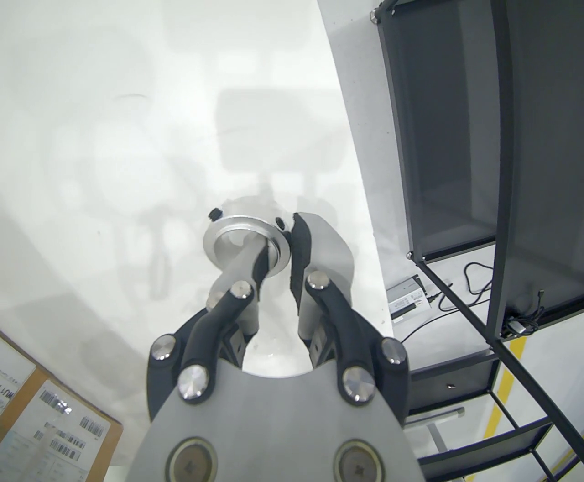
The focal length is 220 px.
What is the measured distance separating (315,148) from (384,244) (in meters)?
0.825

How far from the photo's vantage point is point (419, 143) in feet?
2.134

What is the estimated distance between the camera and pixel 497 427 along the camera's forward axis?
1.357 metres

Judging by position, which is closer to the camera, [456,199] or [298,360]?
[298,360]

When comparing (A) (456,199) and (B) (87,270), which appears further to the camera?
(A) (456,199)

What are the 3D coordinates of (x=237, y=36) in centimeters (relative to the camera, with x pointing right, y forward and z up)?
(-2.1, 9.3, 8.7)

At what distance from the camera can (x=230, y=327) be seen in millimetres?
75

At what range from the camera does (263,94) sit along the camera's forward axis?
0.342 ft

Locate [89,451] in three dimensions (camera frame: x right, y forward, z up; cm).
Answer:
(-21.2, 20.2, -23.9)

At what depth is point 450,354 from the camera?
1114 mm

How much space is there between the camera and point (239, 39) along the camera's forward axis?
3.68 inches

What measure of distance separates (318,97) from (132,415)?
14.74 inches

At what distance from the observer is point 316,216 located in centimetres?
12.0

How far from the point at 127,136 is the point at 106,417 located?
330mm

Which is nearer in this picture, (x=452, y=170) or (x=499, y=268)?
(x=499, y=268)

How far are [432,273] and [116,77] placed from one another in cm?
90.5

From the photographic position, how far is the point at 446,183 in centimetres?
70.0

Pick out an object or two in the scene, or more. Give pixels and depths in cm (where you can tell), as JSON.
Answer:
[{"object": "ring", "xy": [237, 220]}, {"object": "glossy white table", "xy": [137, 114], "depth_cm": 10.5}]
